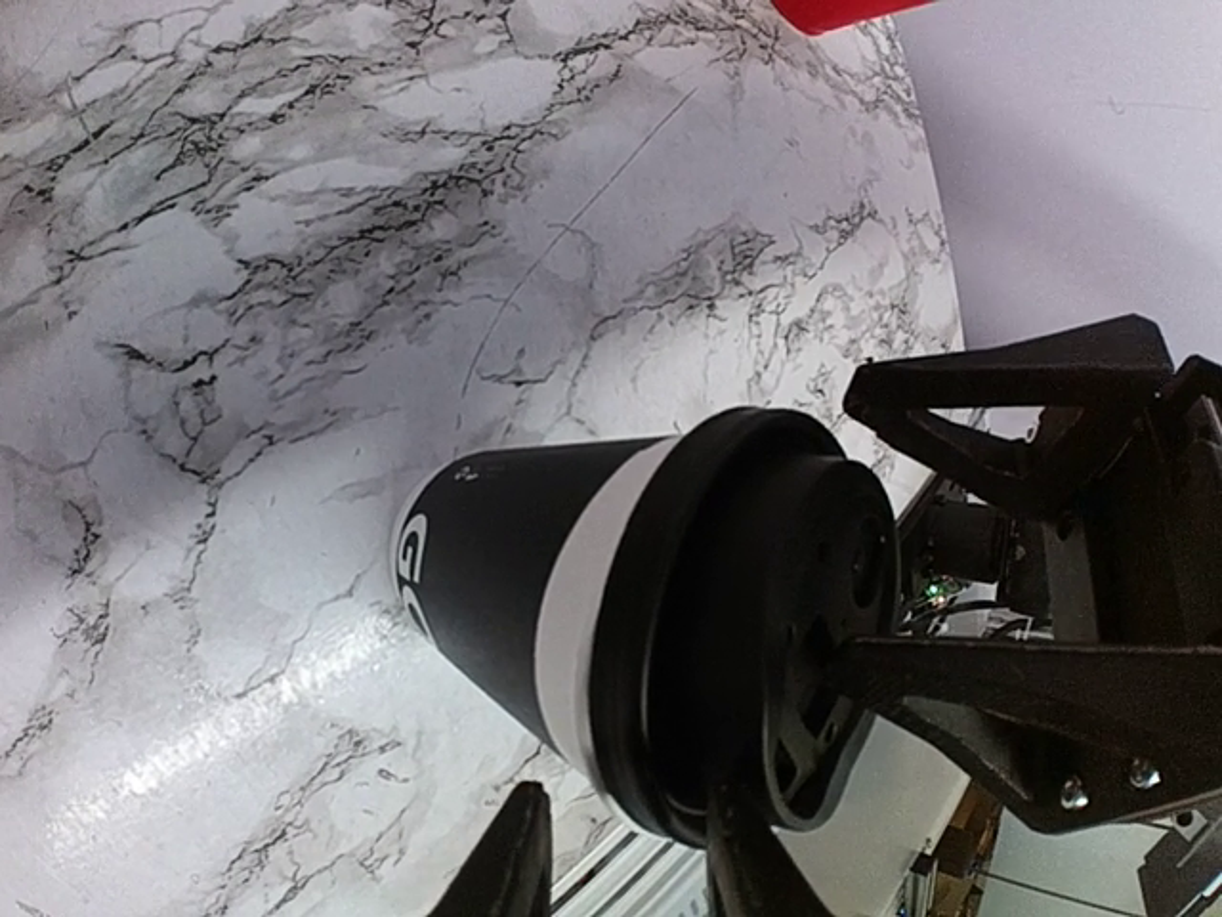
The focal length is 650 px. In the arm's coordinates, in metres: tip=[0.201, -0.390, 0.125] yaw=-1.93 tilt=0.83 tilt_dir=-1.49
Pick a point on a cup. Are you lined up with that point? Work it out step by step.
Cup: pixel (575, 595)
Where the gripper would land, going straight down: (629, 806)
Error right in the picture: about 0.003 m
Error up in the picture: about 0.033 m
Picture right, in the arm's axes = (cos(yaw), sin(yaw)) = (cos(-1.93), sin(-1.93)) = (-0.352, -0.936)
Picture up, in the arm's axes = (-sin(yaw), cos(yaw)) = (0.936, -0.352)
Move = error right * picture right + error up * picture up = 0.003 * (-0.352, -0.936) + 0.033 * (0.936, -0.352) = (0.030, -0.014) m
Target = tip + move = (0.201, -0.390) + (0.030, -0.014) = (0.231, -0.404) m
Length of the move = sqrt(0.030^2 + (-0.014)^2) = 0.033 m
Lined up (within 0.02 m)? 0.033 >= 0.02, so no
